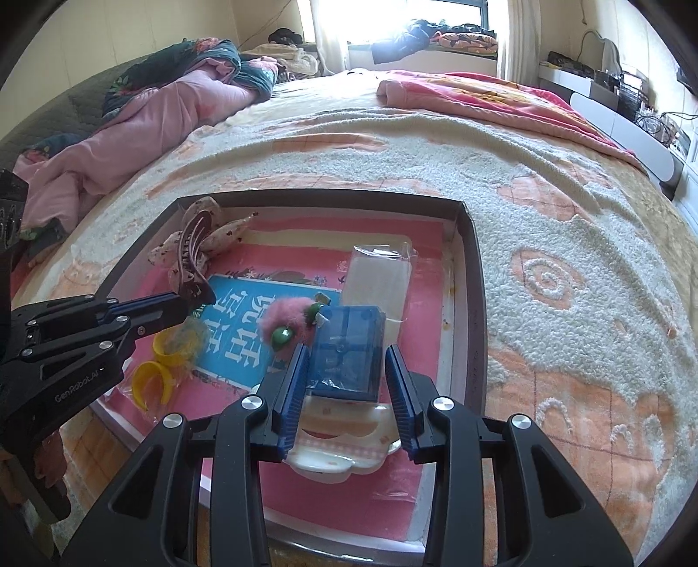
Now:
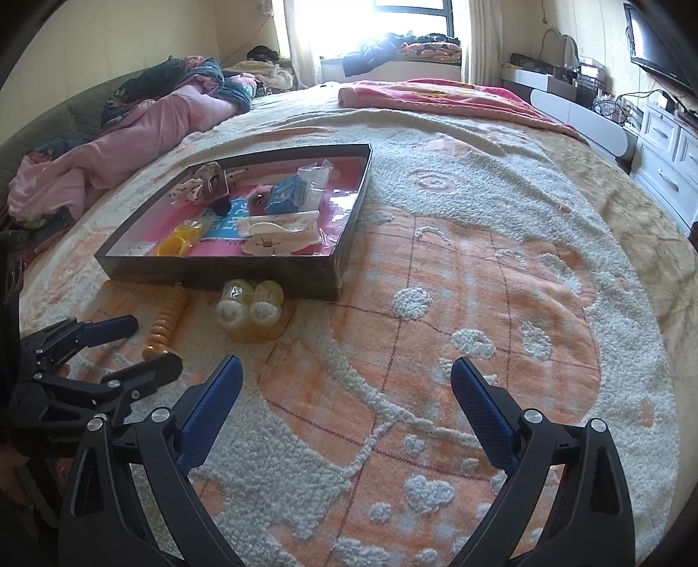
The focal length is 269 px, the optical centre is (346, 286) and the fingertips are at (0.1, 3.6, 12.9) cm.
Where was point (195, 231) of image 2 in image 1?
[182, 357]
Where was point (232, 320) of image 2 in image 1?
out of view
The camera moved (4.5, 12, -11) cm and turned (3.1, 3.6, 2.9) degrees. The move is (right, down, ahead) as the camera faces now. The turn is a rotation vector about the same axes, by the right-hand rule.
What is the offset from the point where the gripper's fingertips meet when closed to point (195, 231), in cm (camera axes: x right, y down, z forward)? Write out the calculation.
In image 1: (182, 357)
Lens distortion: too large to triangulate
Depth by eye ≈ 25.1 cm
Right of the camera ≈ -16.2 cm
Down from the camera ≈ -5.9 cm
Offset = (right, down, depth) - fingertips = (-16.2, -5.9, 25.1) - (0.1, 3.6, 12.9) = (-16.3, -9.5, 12.2) cm
If I closed now, would that point be between the fingertips? no
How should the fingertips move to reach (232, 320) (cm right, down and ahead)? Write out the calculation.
In image 1: out of view, so can't triangulate
Depth by eye ≈ 15.6 cm
Right of the camera ≈ -7.1 cm
Down from the camera ≈ 2.1 cm
Offset = (right, down, depth) - fingertips = (-7.1, 2.1, 15.6) - (0.1, 3.6, 12.9) = (-7.2, -1.5, 2.7) cm
If I closed now, would that point be between the fingertips? no
